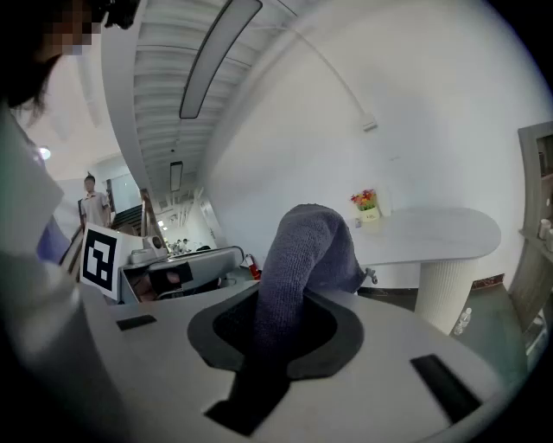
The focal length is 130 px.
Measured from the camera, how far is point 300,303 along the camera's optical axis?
79mm

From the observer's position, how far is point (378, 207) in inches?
27.38

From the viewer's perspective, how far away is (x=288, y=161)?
3.624 ft

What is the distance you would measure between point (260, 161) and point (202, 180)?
2.105 m

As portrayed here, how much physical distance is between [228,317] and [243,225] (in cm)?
210.5

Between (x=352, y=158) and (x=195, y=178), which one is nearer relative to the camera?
(x=352, y=158)

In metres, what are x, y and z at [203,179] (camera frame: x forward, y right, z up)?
(2.690, -1.696, 0.880)

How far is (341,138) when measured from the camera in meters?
0.752

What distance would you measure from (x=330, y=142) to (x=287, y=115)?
0.451 metres

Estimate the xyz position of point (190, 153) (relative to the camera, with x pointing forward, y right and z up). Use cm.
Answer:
(205.4, -164.6, 121.6)

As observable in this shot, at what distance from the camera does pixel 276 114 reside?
0.991 meters

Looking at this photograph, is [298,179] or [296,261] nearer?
[296,261]

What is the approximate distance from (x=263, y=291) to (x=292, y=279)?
0.022 metres

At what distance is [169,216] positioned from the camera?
3.699 m

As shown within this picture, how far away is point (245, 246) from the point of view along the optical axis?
2.323m

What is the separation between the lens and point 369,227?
664 millimetres

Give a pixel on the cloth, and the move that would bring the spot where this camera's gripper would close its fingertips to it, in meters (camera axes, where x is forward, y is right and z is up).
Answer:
[305, 250], offset (-0.013, 0.027, 0.029)

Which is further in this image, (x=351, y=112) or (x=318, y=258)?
(x=351, y=112)
